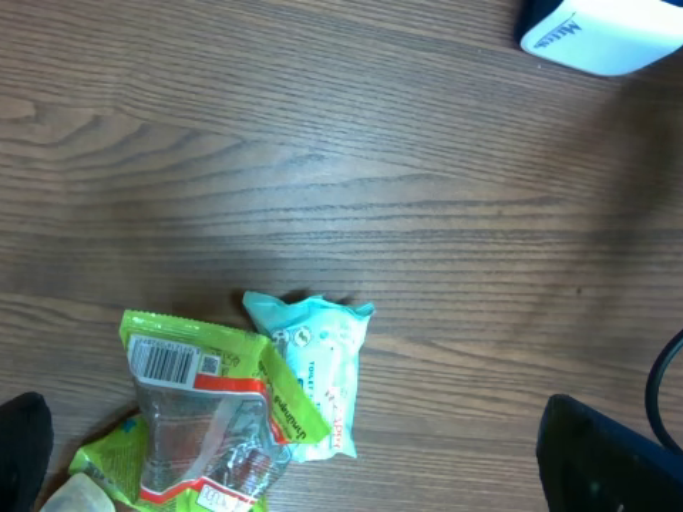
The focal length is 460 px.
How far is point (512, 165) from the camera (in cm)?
33.6
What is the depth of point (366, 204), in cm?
32.4
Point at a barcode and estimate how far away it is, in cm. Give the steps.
Location: (164, 360)
Edges: (130, 357), (196, 368)
Size in pixels = sqrt((196 - 130)**2 + (368 - 357)**2) = 67 px
Real size ~ 3.5 cm
Depth = focal length * real size / size in pixels = 460 * 3.5 / 67 = 24.0 cm
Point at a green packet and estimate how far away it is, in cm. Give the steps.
Location: (226, 407)
Edges: (141, 411), (318, 411)
Size in pixels = 318 - 141 = 177 px
Real size ~ 9.5 cm
Depth = focal length * real size / size in pixels = 460 * 9.5 / 177 = 24.7 cm
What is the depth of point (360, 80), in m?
0.315
